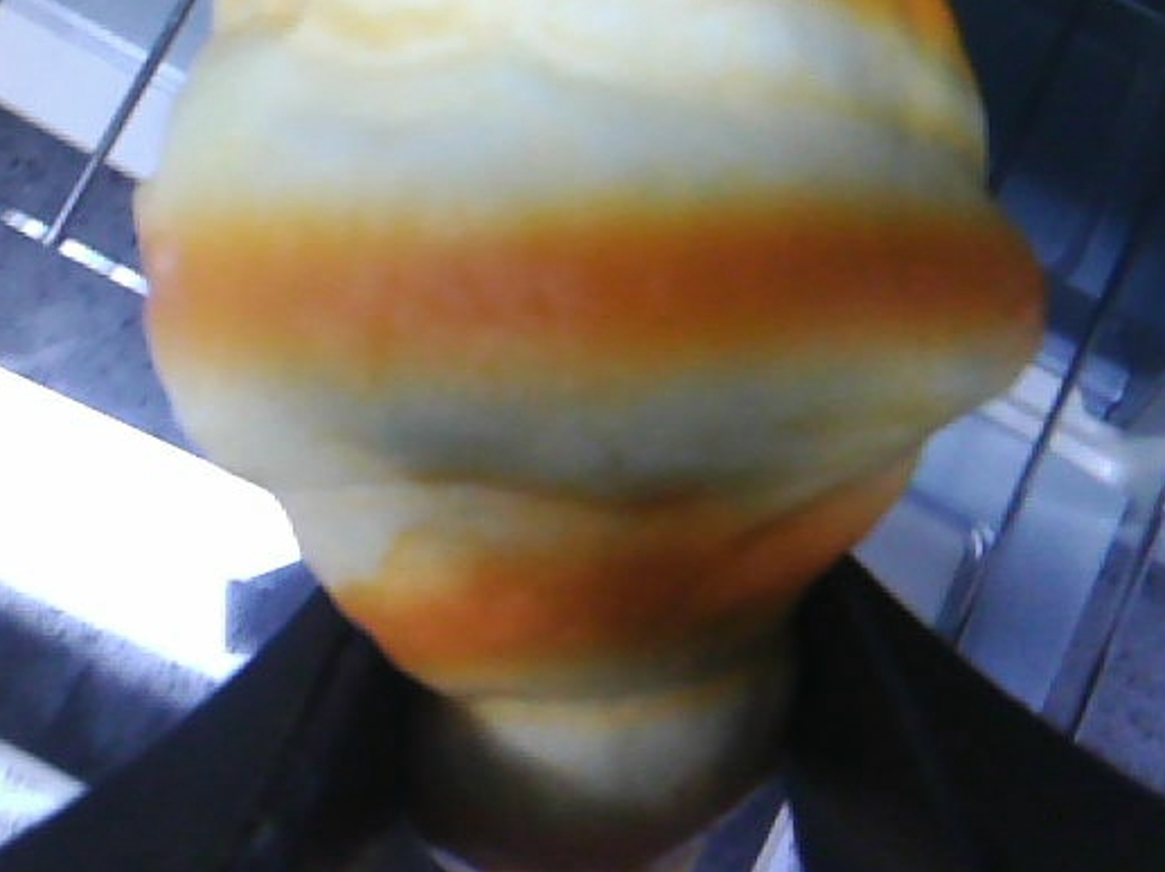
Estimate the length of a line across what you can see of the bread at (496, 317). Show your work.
Real size ≈ 6.5 cm
Edges: (201, 443), (981, 113)
Size in pixels = √((981 - 201)² + (443 - 113)²) = 847 px
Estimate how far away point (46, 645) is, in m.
0.21
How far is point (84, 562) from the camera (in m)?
0.21
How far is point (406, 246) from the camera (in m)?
0.07
